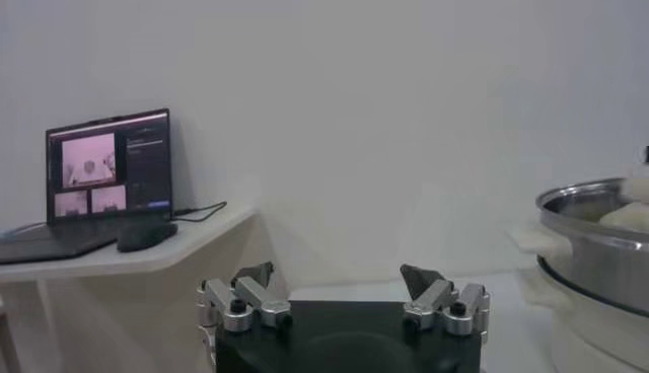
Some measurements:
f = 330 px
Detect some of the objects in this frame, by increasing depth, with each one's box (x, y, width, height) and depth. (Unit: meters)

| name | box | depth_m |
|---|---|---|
| white electric steamer pot | [509, 179, 140, 194] | 0.317 |
| black computer mouse | [117, 222, 60, 30] | 0.521 |
| black laptop | [0, 108, 172, 156] | 0.803 |

